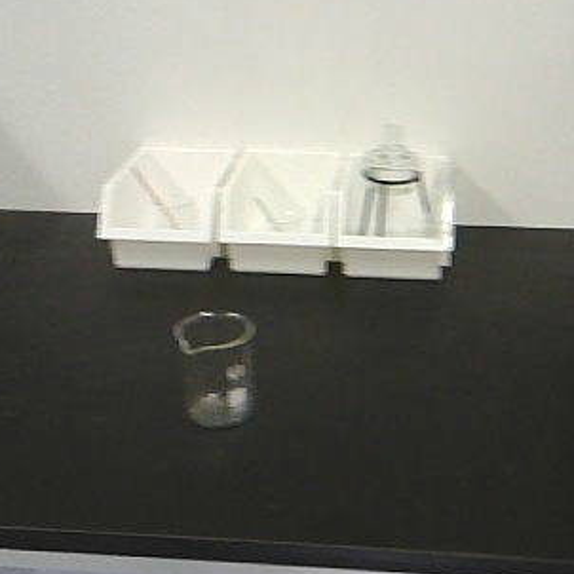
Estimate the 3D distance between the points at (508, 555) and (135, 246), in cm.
70.1
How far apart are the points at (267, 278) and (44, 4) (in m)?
0.542
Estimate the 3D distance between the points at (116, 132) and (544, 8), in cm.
65.7
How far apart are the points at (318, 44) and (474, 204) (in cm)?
33.5
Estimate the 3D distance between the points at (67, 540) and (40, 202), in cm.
80.0
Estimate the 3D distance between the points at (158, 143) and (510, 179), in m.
0.539
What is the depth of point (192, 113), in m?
1.414
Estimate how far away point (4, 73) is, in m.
1.431
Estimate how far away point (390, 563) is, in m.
0.824
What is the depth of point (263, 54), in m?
1.368
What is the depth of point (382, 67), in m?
1.363
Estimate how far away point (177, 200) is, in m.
1.447
